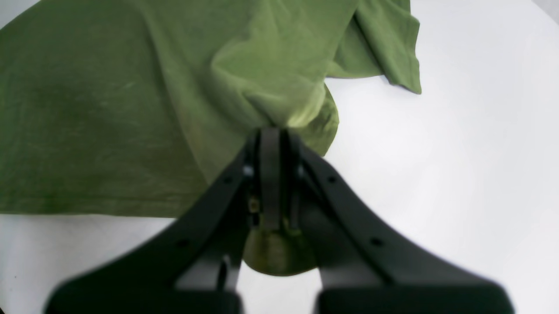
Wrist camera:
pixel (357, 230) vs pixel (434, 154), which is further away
pixel (434, 154)
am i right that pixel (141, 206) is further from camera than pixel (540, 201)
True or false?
false
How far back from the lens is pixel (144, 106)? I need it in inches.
8.7 in
